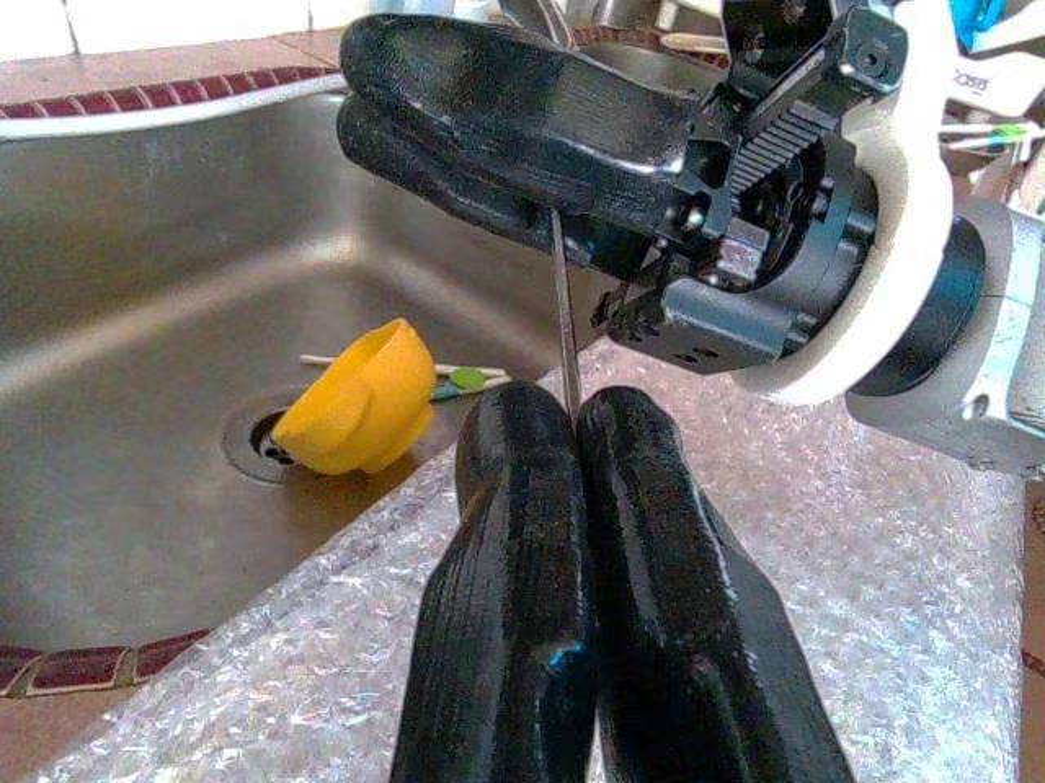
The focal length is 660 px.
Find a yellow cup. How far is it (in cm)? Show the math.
Location: (361, 395)
Opposite edges: (310, 469), (425, 346)
Apparent size = √((425 - 310)² + (469 - 346)²) = 168 px
True size ≈ 10.1 cm
Depth = focal length · true size / apparent size = 660 · 10.1 / 168 = 39.7 cm
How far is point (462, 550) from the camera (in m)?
0.066
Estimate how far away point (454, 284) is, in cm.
54.8
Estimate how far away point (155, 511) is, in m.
0.363
